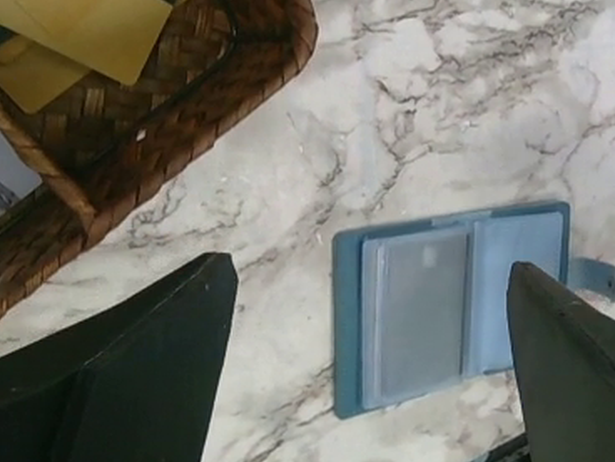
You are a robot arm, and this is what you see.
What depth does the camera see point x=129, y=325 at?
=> 10.5 cm.
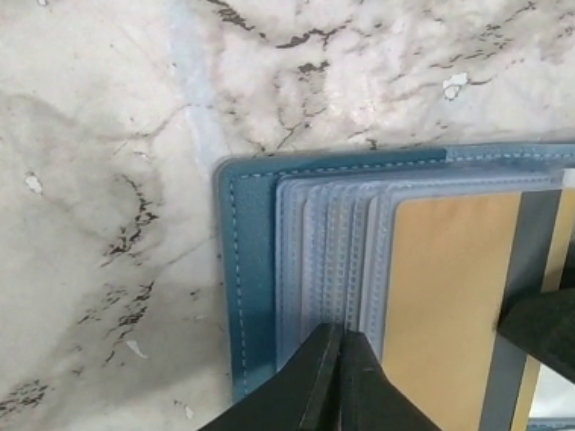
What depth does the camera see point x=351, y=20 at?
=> 13.5 cm.
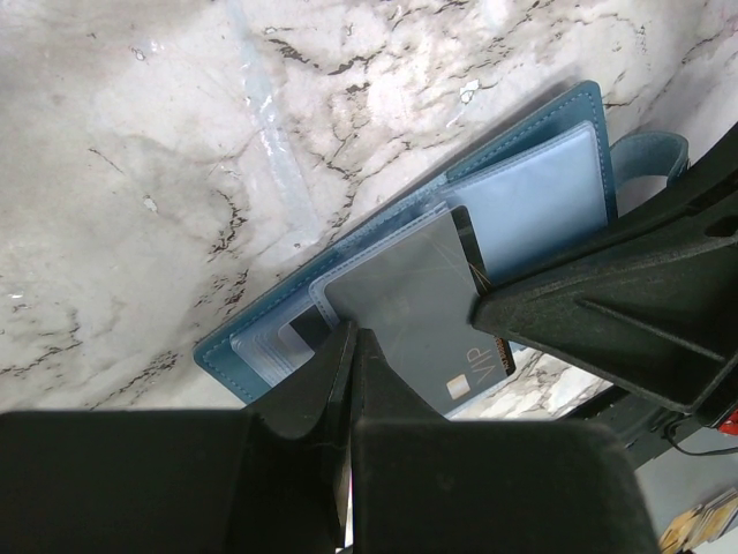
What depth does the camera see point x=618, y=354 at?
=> 16.2 cm.
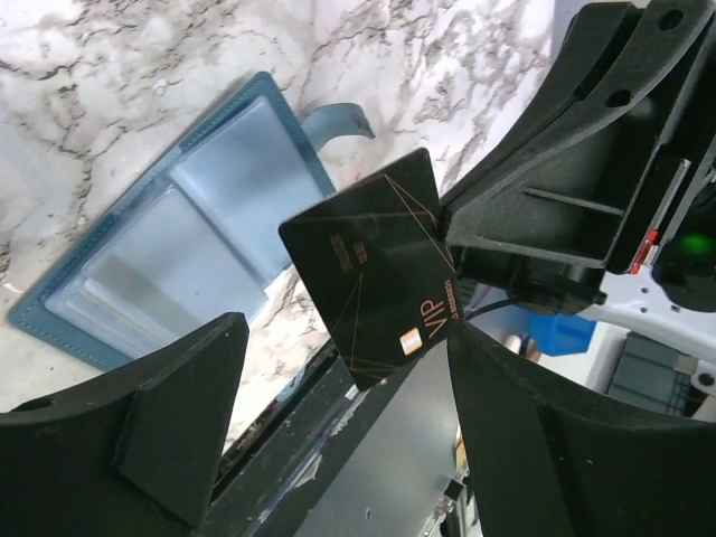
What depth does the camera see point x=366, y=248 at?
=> 14.4 cm.
